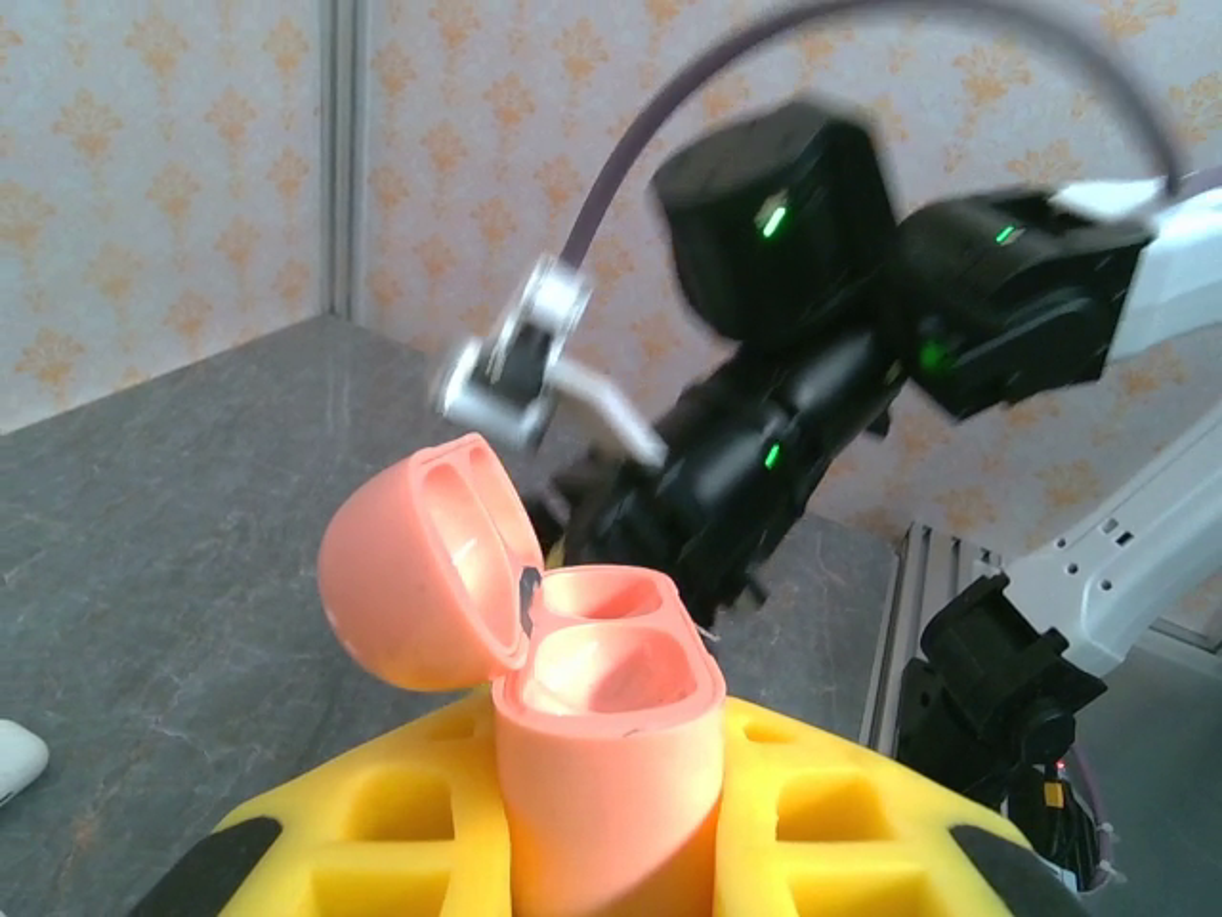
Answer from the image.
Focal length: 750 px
[request] Does the lid stretch wider than 0.01 m?
(a) No
(b) Yes
[reply] (b) Yes
